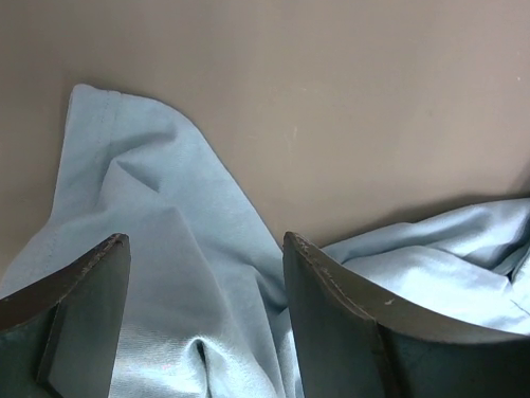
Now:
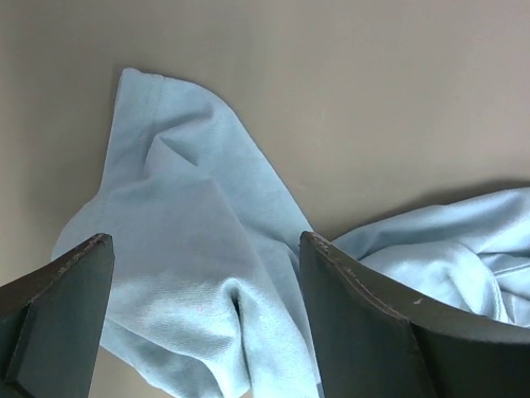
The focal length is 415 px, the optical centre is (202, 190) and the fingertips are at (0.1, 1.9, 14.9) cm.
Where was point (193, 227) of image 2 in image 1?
[154, 266]
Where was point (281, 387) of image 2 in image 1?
out of view
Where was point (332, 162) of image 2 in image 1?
[302, 180]
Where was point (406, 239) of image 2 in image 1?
[374, 257]
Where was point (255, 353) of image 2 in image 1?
out of view
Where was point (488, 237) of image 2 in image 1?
[453, 254]
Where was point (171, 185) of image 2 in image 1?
[130, 216]
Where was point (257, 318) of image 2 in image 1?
[225, 372]
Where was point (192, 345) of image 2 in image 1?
out of view
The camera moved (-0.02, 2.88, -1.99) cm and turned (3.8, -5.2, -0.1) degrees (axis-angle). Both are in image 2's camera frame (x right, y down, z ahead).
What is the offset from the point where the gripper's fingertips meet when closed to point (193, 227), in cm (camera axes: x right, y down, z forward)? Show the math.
Same point in image 1: (154, 266)
Lens distortion: small
With the camera's turn undone = (154, 266) rotated by (-3.8, 5.2, 0.1) degrees = (191, 294)
Disparity in y = 294 - 227 = 67 px
Pixels from centre = 294 - 190 = 104 px
Depth = (focal length * move down - pixels from centre * move ahead) / disparity = (415 * 2.88 - 104 * (-1.99)) / 67 = (1195.2 - (-206.96)) / 67 = 1402.16 / 67 = 20.9 cm
Right of the camera = (x - centre x) * depth / focal length = (193 - 202) * 20.9 / 415 = -0.5 cm
Down from the camera = (y - centre y) * depth / focal length = (227 - 190) * 20.9 / 415 = 1.9 cm
Offset = (right, down, depth) - fingertips = (-0.5, 1.9, 20.9) - (0.1, 1.9, 14.9) = (-0.6, 0.0, 6.0) cm
Between the fingers? no
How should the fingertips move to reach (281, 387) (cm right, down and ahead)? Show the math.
Same point in image 1: out of view, so can't triangulate
Depth ~ 19.8 cm
Right of the camera = (x - centre x) * depth / focal length = (281 - 202) * 19.8 / 415 = 3.8 cm
Down from the camera = (y - centre y) * depth / focal length = (387 - 190) * 19.8 / 415 = 9.4 cm
Offset = (right, down, depth) - fingertips = (3.8, 9.4, 19.8) - (0.1, 1.9, 14.9) = (3.7, 7.5, 4.9) cm
Between the fingers? no
